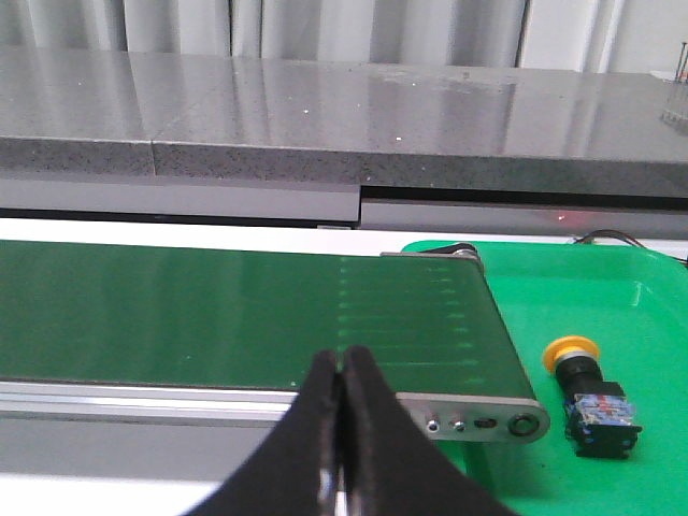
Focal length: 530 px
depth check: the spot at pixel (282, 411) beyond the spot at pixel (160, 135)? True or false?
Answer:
false
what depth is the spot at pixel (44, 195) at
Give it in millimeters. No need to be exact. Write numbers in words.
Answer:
five hundred ninety millimetres
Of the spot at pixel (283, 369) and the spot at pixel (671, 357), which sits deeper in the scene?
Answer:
the spot at pixel (671, 357)
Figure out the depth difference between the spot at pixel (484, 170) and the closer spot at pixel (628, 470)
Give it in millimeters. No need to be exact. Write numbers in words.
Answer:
two hundred forty-four millimetres
